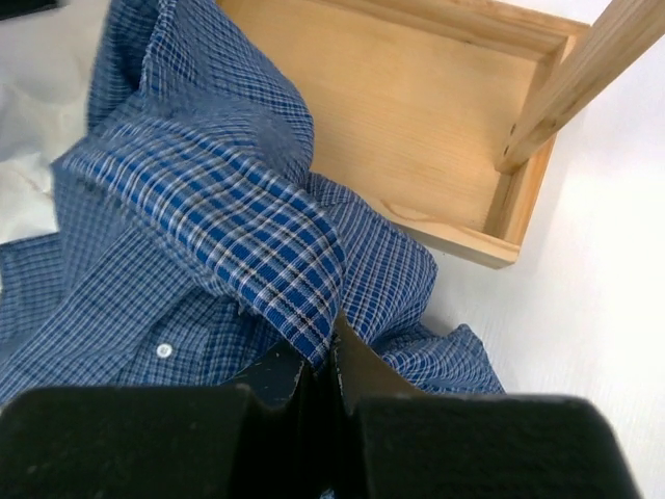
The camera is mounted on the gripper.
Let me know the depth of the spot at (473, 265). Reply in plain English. From the lens, the spot at (473, 265) is about 40.0 centimetres away.
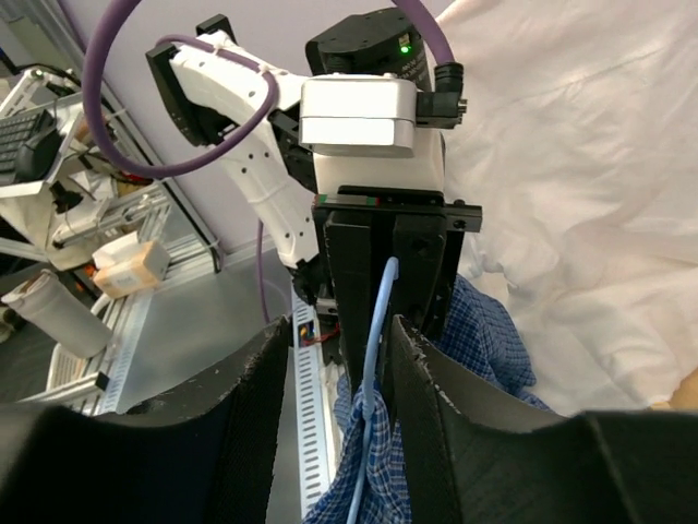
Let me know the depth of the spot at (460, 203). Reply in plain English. From the lens, the spot at (460, 203) is about 20.5 centimetres away.
